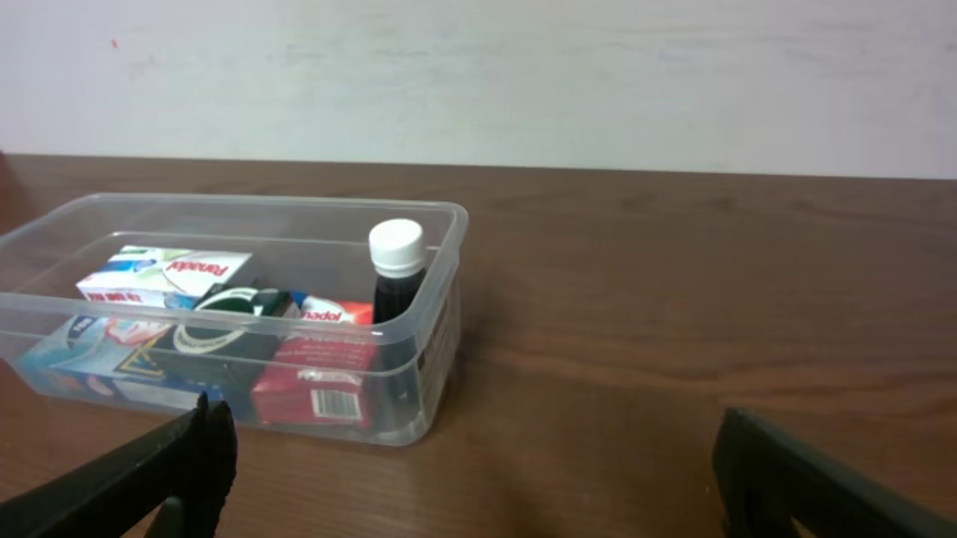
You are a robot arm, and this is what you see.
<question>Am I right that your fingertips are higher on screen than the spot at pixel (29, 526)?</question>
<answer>yes</answer>
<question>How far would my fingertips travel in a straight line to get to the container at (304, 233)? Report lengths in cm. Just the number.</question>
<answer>29.1</answer>
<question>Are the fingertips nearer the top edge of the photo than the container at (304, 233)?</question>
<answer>no</answer>
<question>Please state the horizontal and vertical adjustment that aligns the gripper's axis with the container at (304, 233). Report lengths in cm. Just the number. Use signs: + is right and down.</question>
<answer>-12.5, 5.3</answer>
